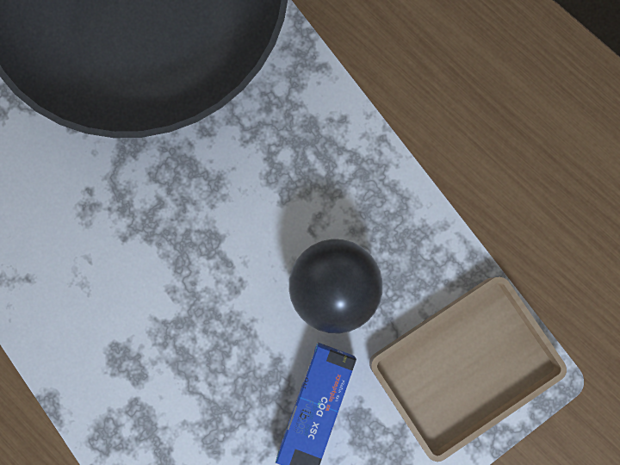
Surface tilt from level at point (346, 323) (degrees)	54
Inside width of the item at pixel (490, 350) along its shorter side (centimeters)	5.0
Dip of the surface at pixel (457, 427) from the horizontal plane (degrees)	0
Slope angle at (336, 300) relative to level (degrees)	19
